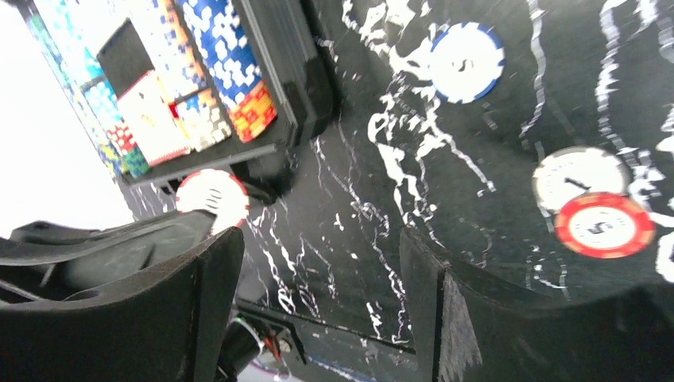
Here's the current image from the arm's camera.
How far away does the blue-rimmed chip at (466, 51) sit from the point where this was shot? -> 179mm
How wide does the blue-rimmed chip at (466, 51) measure? -> 38mm
